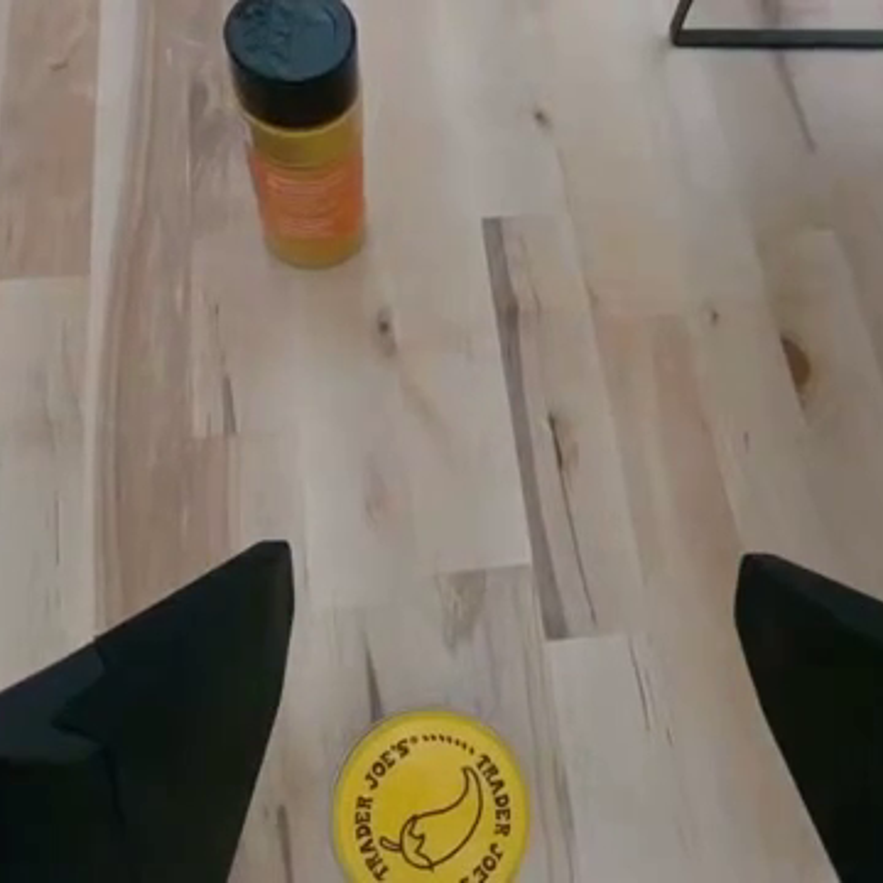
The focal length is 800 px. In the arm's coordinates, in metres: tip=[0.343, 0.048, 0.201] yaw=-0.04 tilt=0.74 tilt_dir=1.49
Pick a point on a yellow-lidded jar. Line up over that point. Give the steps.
Yellow-lidded jar: at (432, 798)
Going straight down, the gripper lands at: (448, 697)
Error right in the picture ≈ -0.010 m
Error up in the picture ≈ -0.031 m
Picture right, in the arm's axes = (cos(yaw), sin(yaw)) = (cos(-0.04), sin(-0.04)) = (0.999, -0.040)
Picture up, in the arm's axes = (-sin(yaw), cos(yaw)) = (0.040, 0.999)
Move = error right × picture right + error up × picture up = -0.010 × (0.999, -0.040) + (-0.031) × (0.040, 0.999) = (-0.011, -0.031) m
Goal = tip + move = (0.343, 0.048) + (-0.011, -0.031) = (0.332, 0.017) m
Length of the move = √((-0.011)² + (-0.031)²) = 0.033 m
Already lined up (within 0.02 m)? 0.033 ≥ 0.02, so no
